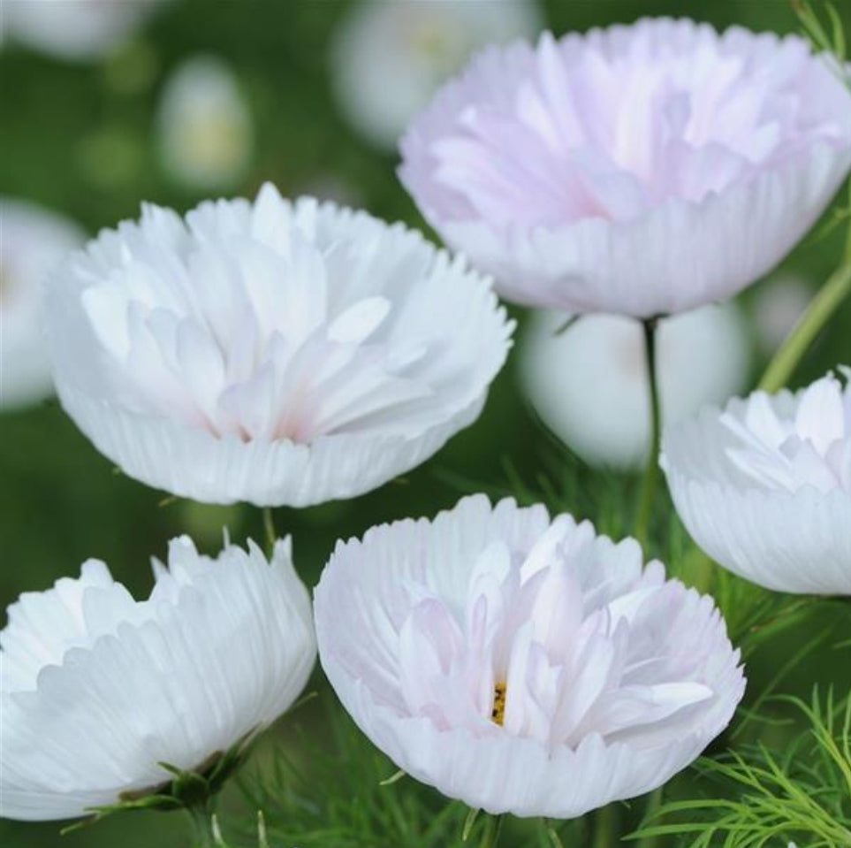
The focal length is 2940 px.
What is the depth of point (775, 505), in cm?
35.3
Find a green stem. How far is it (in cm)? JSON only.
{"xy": [655, 435], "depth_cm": 41.2}
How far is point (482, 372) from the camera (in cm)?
40.1
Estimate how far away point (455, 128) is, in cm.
44.0
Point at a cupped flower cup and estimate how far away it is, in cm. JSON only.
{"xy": [269, 347], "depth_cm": 39.2}
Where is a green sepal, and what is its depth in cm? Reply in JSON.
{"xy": [177, 786], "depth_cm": 37.1}
